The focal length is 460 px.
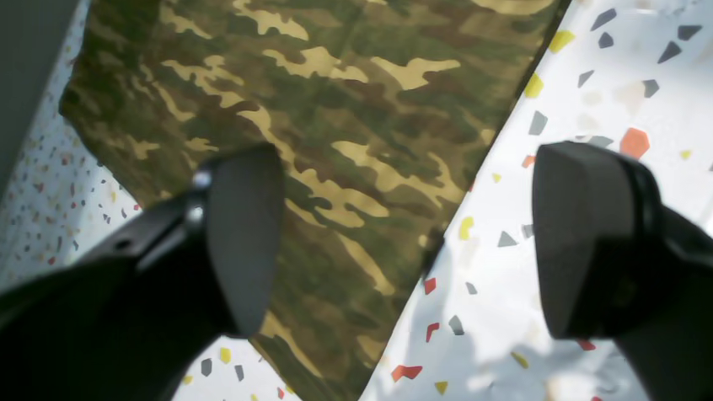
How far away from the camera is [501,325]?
0.216 m

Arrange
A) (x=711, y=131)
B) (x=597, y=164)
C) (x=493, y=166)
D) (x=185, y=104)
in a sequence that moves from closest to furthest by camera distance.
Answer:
(x=597, y=164) < (x=711, y=131) < (x=493, y=166) < (x=185, y=104)

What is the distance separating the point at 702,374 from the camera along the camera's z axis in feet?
0.202

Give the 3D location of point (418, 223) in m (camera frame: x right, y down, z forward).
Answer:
(0.036, 0.013, 0.258)

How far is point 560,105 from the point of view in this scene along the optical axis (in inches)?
8.35

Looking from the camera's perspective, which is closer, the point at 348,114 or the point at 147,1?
the point at 348,114

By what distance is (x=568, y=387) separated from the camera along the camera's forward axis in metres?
0.190

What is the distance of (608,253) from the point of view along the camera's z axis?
68 millimetres

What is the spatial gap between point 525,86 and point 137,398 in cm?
21.3

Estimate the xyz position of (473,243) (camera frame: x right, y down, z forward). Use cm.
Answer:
(6.2, 2.3, 23.4)

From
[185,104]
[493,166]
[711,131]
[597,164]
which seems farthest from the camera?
[185,104]

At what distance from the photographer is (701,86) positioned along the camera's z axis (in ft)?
0.563

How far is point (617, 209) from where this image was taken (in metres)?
0.068

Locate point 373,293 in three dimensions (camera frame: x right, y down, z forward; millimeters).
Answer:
(11, 55, 271)

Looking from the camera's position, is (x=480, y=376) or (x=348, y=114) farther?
(x=348, y=114)

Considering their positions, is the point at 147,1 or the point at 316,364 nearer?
the point at 316,364

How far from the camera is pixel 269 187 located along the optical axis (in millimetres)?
109

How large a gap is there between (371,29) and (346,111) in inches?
2.17

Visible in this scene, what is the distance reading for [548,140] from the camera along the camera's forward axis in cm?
21.5

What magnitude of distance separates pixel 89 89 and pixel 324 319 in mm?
431

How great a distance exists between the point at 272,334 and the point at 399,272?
11.2 cm

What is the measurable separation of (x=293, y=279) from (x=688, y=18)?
264 mm

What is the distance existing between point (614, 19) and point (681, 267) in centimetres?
17.9
